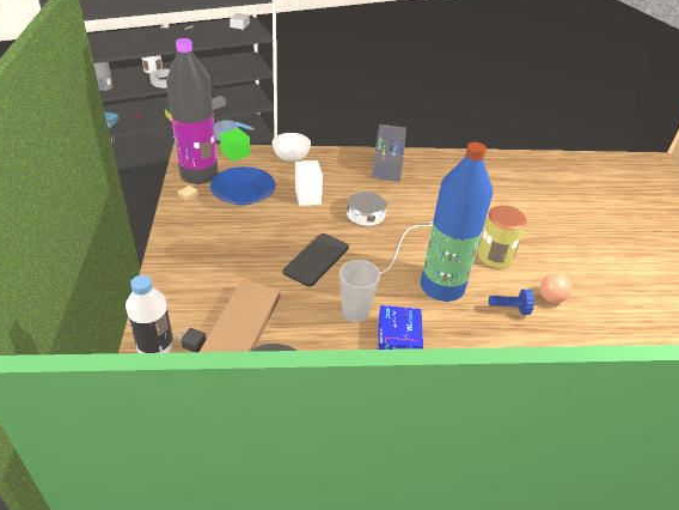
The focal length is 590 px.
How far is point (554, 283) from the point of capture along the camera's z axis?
1.099 metres

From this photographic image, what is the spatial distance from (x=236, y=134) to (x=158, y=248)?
0.378 metres

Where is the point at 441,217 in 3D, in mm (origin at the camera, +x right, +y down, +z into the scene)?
(174, -64, 1010)

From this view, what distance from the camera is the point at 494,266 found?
1188 millimetres

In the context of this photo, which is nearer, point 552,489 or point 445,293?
point 552,489

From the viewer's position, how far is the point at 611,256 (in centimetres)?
124.4

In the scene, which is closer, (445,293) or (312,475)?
(312,475)

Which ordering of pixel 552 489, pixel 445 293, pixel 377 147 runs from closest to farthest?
pixel 552 489, pixel 445 293, pixel 377 147

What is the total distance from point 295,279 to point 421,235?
30.0 centimetres

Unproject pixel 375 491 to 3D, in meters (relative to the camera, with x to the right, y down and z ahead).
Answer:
(0.047, 0.301, 0.759)

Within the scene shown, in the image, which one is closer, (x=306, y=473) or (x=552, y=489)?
(x=306, y=473)

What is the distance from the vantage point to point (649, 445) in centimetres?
72.8

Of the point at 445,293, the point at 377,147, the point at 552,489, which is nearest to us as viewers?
the point at 552,489

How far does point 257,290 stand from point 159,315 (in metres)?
0.204

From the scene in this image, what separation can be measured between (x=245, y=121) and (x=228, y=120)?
7.8 centimetres

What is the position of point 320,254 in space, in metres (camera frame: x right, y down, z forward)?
(-0.037, -0.001, 1.184)

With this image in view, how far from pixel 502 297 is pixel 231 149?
714mm

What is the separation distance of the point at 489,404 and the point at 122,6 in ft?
6.690

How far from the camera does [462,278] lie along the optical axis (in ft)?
3.557

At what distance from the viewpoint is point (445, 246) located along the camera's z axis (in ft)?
3.394

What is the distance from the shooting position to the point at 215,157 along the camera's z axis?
1339 millimetres

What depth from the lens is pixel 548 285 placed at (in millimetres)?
1104

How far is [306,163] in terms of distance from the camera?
4.264 ft
